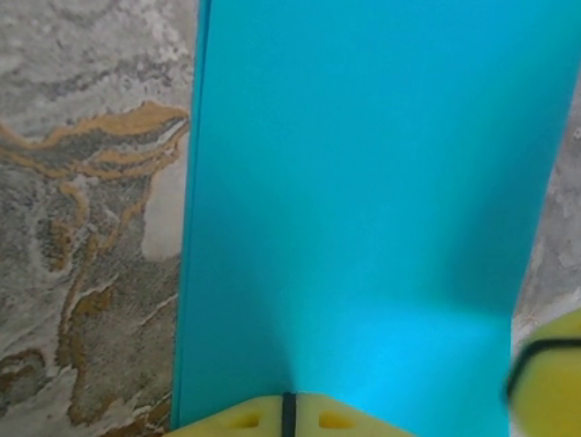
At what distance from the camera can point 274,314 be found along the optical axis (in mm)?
85

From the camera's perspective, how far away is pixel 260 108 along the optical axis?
0.074 metres

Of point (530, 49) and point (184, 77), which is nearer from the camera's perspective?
point (184, 77)

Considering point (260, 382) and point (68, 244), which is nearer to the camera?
point (68, 244)

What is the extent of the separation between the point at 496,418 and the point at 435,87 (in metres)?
0.098

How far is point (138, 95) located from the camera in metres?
0.063

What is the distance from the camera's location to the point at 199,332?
7.7 cm

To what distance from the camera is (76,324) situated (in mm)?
65

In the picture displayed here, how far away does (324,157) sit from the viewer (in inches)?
3.29

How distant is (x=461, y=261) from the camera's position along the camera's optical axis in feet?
0.381

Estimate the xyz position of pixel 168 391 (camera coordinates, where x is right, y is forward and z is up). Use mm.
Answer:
(-18, 77, -25)

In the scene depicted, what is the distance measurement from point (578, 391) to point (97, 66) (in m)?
0.086

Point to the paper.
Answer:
(379, 145)

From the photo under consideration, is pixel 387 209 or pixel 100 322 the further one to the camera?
pixel 387 209

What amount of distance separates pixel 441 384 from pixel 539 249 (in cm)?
4.8

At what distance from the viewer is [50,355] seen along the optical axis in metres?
0.064

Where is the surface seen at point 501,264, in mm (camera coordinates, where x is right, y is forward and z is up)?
(51, 129, -11)

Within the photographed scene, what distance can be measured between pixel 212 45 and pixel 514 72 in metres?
0.071
